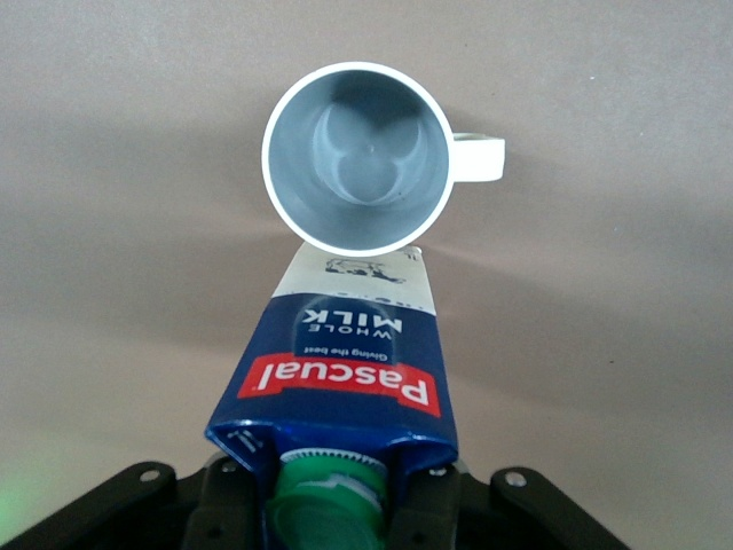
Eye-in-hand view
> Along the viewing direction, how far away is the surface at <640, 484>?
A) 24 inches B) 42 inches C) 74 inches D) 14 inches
D
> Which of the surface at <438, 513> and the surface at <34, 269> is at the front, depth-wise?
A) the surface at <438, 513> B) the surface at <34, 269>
A
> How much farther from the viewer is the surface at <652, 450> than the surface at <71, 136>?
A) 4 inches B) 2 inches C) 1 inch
B
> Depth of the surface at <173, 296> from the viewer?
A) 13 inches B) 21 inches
A
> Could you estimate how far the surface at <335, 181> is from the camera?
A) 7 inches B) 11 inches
B
